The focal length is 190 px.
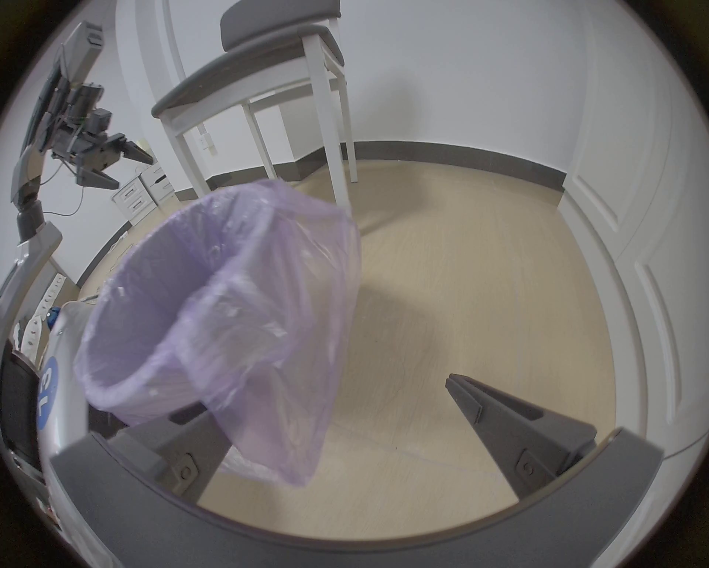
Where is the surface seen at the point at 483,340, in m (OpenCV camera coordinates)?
(0.206, 0.087, 0.261)

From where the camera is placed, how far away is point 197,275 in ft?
0.73

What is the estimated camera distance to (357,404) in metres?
0.24

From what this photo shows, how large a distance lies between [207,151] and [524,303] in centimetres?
156.0

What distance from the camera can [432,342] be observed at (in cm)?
27.6

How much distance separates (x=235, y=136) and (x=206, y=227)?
3.074ft

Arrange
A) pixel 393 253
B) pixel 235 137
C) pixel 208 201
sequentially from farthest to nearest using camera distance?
pixel 235 137 → pixel 393 253 → pixel 208 201

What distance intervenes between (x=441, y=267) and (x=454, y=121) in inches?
27.17

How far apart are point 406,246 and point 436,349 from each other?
0.23m

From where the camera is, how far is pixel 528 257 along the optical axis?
1.128 ft

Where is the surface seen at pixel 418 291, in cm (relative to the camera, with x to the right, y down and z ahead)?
(11.7, 1.1, 33.8)

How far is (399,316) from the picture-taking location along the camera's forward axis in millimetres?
314

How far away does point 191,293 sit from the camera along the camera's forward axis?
22.0 centimetres

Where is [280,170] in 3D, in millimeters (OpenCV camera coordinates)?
(-342, -529, 769)

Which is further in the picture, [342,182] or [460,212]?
[460,212]

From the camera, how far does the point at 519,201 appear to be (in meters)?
0.49

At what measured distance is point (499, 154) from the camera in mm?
569

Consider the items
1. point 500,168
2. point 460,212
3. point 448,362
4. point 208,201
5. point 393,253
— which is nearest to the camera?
point 208,201

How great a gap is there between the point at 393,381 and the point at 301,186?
2.570 feet

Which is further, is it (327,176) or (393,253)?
(327,176)

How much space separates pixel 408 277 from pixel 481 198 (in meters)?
0.43

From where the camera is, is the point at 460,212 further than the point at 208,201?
Yes

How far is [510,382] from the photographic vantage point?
0.21 m
